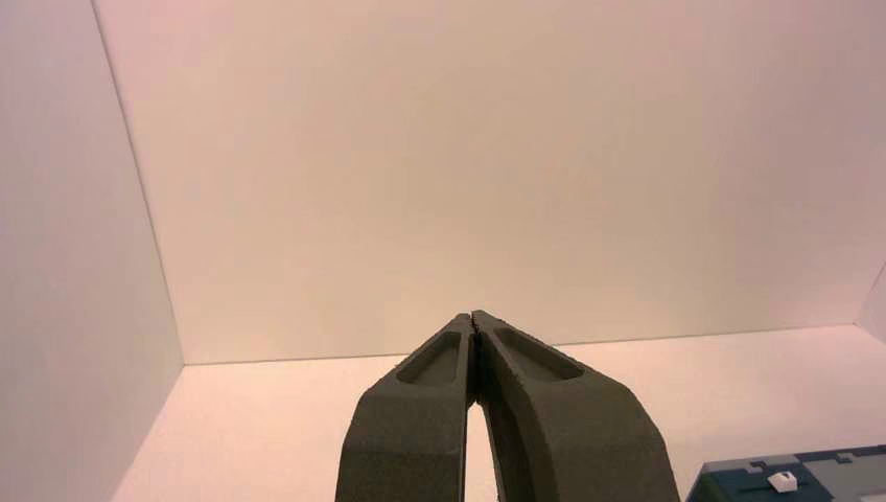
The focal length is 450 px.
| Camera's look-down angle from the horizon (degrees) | 29 degrees |
